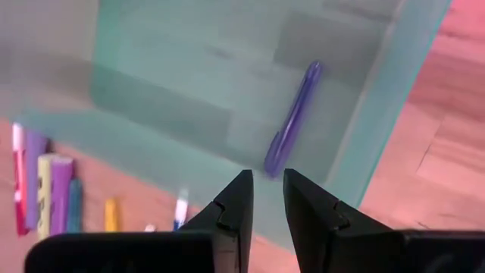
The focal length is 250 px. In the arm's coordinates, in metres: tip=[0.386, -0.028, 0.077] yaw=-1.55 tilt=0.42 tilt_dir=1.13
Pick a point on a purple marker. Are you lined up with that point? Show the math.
Purple marker: pixel (286, 135)
Where the gripper would land: (301, 143)
Gap right in the image: about -0.011 m
Gap up in the image: about 0.006 m
Image right, in the arm's axes = (cos(yaw), sin(yaw)) = (cos(-1.55), sin(-1.55)) = (0.021, -1.000)
Image up, in the arm's axes = (-sin(yaw), cos(yaw)) = (1.000, 0.021)
Move = gap right * image right + gap up * image up = -0.011 * (0.021, -1.000) + 0.006 * (1.000, 0.021) = (0.006, 0.011) m
New position = tip + move = (0.386, -0.028) + (0.006, 0.011) = (0.392, -0.017) m
Distance to move = sqrt(0.006^2 + 0.011^2) = 0.013 m
Lined up (within 0.02 m)? 0.013 < 0.02, so yes
